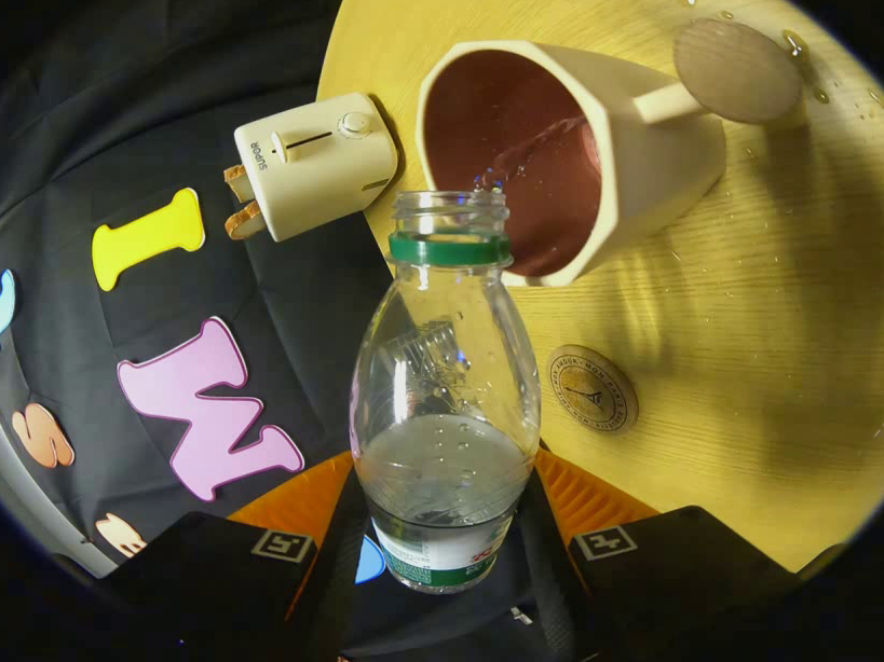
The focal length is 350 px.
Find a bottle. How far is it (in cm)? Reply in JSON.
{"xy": [446, 376], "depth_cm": 8.7}
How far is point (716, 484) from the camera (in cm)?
17.1
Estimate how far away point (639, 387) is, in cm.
22.2
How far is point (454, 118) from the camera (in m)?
0.10
